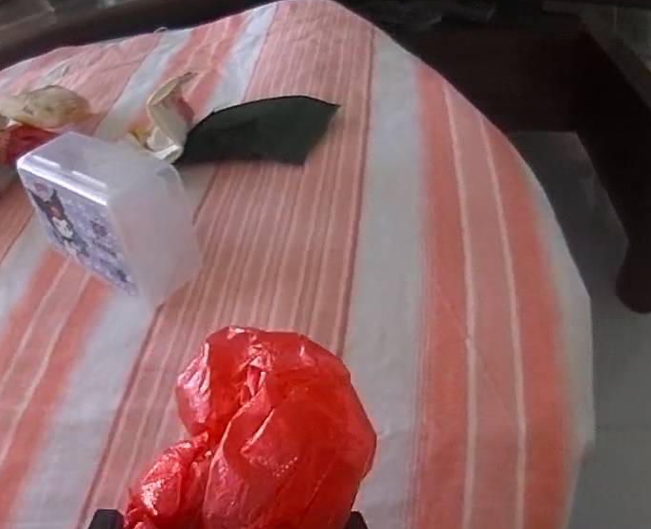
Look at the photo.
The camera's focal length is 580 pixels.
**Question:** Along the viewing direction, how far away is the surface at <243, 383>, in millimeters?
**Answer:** I'd estimate 114mm.

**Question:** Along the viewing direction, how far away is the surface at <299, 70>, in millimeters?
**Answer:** I'd estimate 372mm.

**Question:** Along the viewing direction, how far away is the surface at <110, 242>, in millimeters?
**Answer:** I'd estimate 224mm.

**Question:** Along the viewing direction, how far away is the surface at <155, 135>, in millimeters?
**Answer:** I'd estimate 318mm.

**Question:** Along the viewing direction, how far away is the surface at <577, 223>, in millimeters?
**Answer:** I'd estimate 909mm.

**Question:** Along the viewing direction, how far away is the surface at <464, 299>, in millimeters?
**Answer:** I'd estimate 218mm.

